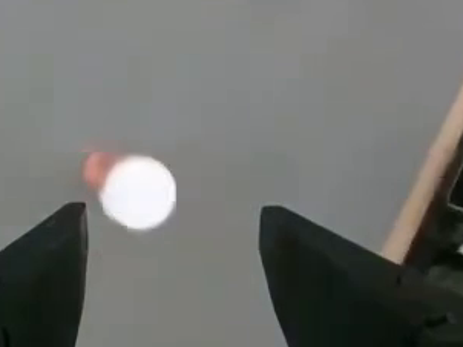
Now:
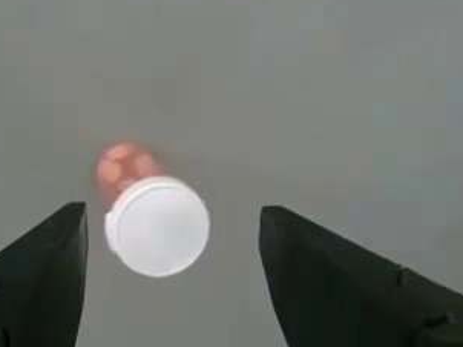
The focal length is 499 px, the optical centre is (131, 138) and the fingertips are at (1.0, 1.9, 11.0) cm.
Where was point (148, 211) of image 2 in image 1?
[126, 181]
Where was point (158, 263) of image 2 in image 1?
[141, 218]
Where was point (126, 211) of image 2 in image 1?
[110, 185]
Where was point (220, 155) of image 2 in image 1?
[173, 139]
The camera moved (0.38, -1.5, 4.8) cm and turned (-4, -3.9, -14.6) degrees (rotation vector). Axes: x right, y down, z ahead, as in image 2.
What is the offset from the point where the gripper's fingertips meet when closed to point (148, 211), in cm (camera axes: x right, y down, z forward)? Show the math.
Match in image 1: (126, 181)
Lens distortion: small
Corrected for the turn = (126, 181) rotated by (4, 3.9, 14.6) degrees = (153, 148)
Disparity in y = 148 − 211 = -63 px
Pixels from centre = 148 − 138 = 10 px
Depth = (focal length × move down − pixels from centre × move ahead) ÷ disparity = (499 × (-1.5) − 10 × 4.8) ÷ (-63) = (-748.5 − 48) ÷ (-63) = -796.5 ÷ (-63) = 12.6 cm
Right of the camera = (x − centre x) × depth ÷ focal length = (148 − 131) × 12.6 ÷ 499 = 0.4 cm
Down from the camera = (y − centre y) × depth ÷ focal length = (211 − 138) × 12.6 ÷ 499 = 1.8 cm
Offset = (right, down, depth) − fingertips = (0.4, 1.8, 12.6) − (1.0, 1.9, 11.0) = (-0.6, -0.1, 1.6) cm
Would the fingertips close on that exact spot? no
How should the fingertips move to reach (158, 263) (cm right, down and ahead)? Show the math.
Match in image 1: (141, 218)
Lens distortion: small
Corrected for the turn = (141, 218) rotated by (4, 3.9, 14.6) degrees = (158, 187)
Disparity in y = 187 − 263 = -76 px
Pixels from centre = 187 − 138 = 49 px
Depth = (focal length × move down − pixels from centre × move ahead) ÷ disparity = (499 × (-1.5) − 49 × 4.8) ÷ (-76) = (-748.5 − 235.2) ÷ (-76) = -983.7 ÷ (-76) = 12.9 cm
Right of the camera = (x − centre x) × depth ÷ focal length = (158 − 131) × 12.9 ÷ 499 = 0.7 cm
Down from the camera = (y − centre y) × depth ÷ focal length = (263 − 138) × 12.9 ÷ 499 = 3.2 cm
Offset = (right, down, depth) − fingertips = (0.7, 3.2, 12.9) − (1.0, 1.9, 11.0) = (-0.3, 1.3, 1.9) cm
Would the fingertips close on that exact spot? no
